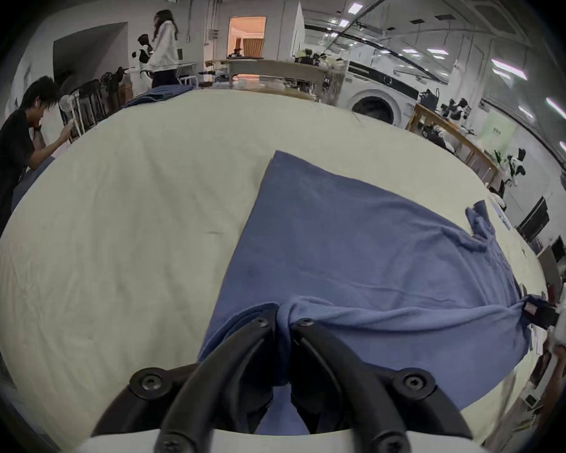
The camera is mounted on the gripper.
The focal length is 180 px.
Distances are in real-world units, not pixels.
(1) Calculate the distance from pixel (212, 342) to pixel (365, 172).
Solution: 0.327 m
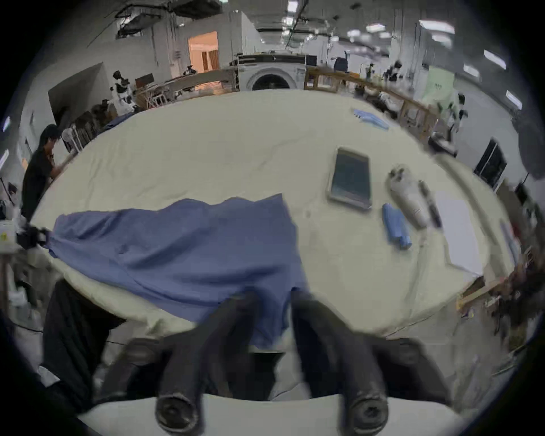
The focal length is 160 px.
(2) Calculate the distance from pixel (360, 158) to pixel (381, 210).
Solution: 0.139 m
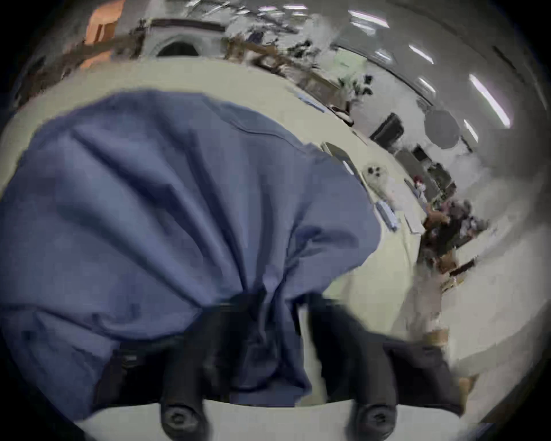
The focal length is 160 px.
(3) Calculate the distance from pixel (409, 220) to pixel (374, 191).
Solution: 0.152 m
